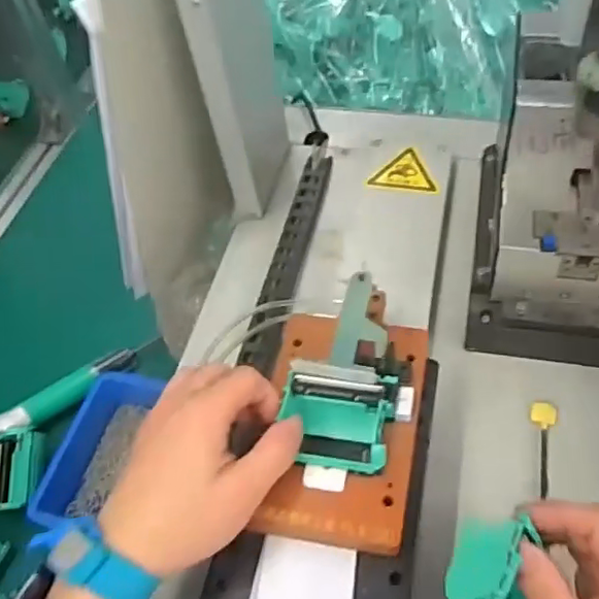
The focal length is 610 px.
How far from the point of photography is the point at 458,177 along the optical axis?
637 millimetres

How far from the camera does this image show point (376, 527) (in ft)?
1.133

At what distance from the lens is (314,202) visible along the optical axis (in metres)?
0.616

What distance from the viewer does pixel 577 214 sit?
44.4 cm

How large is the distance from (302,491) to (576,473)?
231 millimetres

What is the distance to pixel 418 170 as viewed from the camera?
620 mm

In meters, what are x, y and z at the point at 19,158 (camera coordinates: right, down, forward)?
(-0.422, -0.218, 0.982)

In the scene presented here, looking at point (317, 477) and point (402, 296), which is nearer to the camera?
point (317, 477)

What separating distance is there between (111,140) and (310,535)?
340 mm

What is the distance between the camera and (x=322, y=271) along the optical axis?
1.852 feet

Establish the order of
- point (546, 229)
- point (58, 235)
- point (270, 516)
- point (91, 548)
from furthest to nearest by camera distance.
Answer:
point (58, 235) → point (546, 229) → point (270, 516) → point (91, 548)

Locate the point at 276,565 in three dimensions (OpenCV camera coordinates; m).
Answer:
(-0.011, 0.155, 0.361)

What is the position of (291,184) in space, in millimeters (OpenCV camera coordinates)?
(-4, -126, 665)

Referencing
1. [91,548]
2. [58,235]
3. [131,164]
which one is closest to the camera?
[91,548]

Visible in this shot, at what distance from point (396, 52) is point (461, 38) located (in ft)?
0.314

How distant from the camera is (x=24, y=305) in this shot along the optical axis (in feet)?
2.862

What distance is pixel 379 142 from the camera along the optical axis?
67.5 cm

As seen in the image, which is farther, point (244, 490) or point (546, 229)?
point (546, 229)

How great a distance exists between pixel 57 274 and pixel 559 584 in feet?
2.585

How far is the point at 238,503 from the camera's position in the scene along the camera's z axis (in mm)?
337

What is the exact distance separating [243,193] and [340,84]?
0.346m

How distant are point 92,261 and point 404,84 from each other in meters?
0.531

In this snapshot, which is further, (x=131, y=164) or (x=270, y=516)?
(x=131, y=164)
